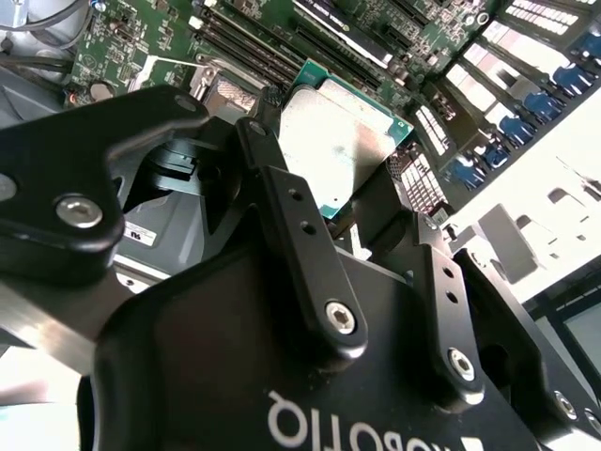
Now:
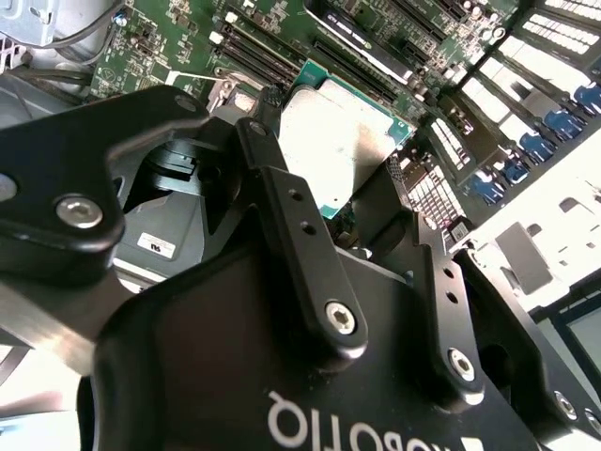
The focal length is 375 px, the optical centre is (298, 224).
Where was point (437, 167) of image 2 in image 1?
[421, 155]
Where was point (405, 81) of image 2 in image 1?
[385, 65]
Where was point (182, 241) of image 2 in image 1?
[164, 229]
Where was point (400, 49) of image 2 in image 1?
[382, 34]
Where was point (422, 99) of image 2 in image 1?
[402, 83]
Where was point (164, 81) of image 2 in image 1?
[143, 66]
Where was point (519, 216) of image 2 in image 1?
[499, 199]
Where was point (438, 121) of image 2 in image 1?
[422, 109]
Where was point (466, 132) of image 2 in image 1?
[448, 117]
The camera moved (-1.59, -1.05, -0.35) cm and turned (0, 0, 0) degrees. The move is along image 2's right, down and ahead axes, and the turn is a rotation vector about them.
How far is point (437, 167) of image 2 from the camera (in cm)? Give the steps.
In image 1: (421, 155)
Lens distortion: small
With the camera's turn undone = (421, 155) rotated by (0, 0, 0) degrees = (421, 155)
Disparity in x = 421 − 437 = -16 px
Pixels from centre = 421 − 298 = 123 px
Depth = (focal length × move right − pixels from centre × move ahead) ÷ disparity = (375 × (-1.59) − 123 × (-0.35)) ÷ (-16) = (-596.25 − (-43.05)) ÷ (-16) = -553.2 ÷ (-16) = 34.6 cm
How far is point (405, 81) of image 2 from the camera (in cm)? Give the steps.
In image 1: (385, 65)
Lens distortion: small
With the camera's turn undone = (385, 65) rotated by (0, 0, 0) degrees = (385, 65)
Disparity in x = 385 − 405 = -20 px
Pixels from centre = 385 − 298 = 87 px
Depth = (focal length × move right − pixels from centre × move ahead) ÷ disparity = (375 × (-1.59) − 87 × (-0.35)) ÷ (-20) = (-596.25 − (-30.45)) ÷ (-20) = -565.8 ÷ (-20) = 28.3 cm
